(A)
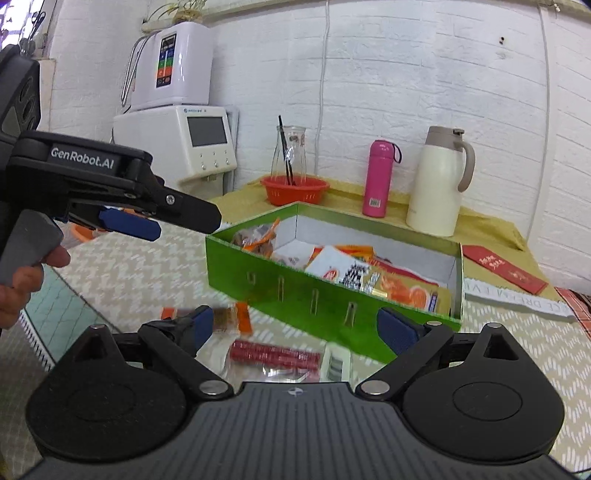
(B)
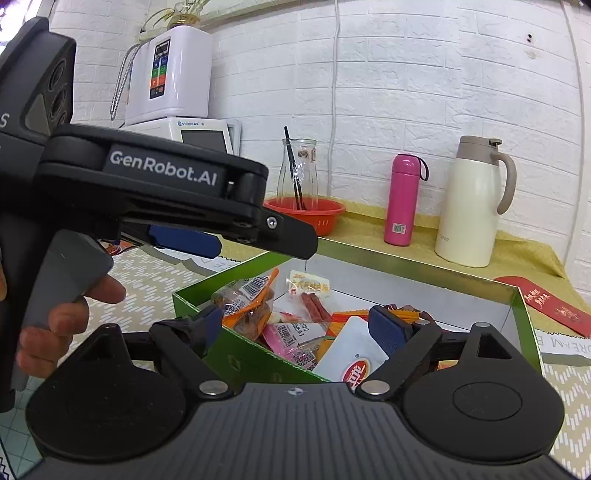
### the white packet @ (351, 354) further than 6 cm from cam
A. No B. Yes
B

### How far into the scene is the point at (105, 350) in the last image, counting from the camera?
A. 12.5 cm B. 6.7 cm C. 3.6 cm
B

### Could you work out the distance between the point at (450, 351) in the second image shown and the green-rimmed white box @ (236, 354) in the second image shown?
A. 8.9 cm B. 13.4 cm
B

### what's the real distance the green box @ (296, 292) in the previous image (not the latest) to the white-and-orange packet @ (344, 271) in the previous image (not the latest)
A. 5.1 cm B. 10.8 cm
A

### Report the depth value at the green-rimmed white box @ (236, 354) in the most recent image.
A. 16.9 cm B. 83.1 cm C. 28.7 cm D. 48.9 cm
A

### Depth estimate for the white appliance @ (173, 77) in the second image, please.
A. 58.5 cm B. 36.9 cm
A

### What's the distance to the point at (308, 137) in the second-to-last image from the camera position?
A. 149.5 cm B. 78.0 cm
B

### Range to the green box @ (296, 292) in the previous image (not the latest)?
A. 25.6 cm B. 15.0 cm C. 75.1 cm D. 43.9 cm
A

